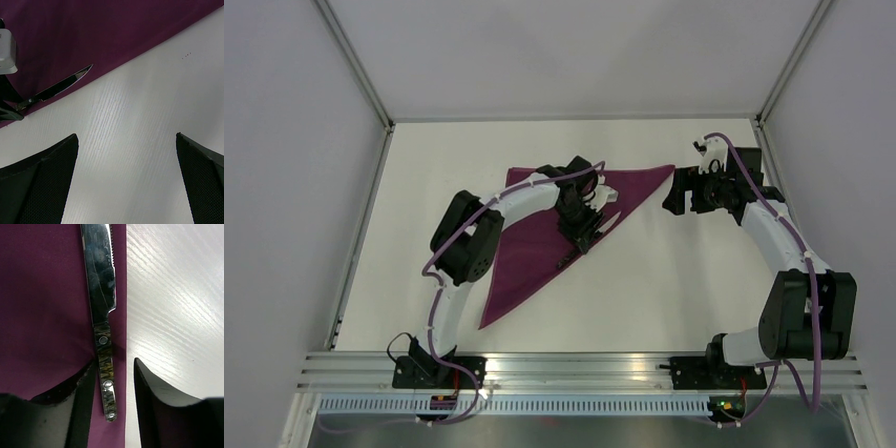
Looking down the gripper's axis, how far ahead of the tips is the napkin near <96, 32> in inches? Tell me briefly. The napkin near <96, 32>: 7.9 inches.
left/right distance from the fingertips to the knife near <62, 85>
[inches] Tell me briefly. It comes to 4.3 inches left.
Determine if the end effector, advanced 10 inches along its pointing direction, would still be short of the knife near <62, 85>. nope
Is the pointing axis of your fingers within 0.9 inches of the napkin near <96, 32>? nope
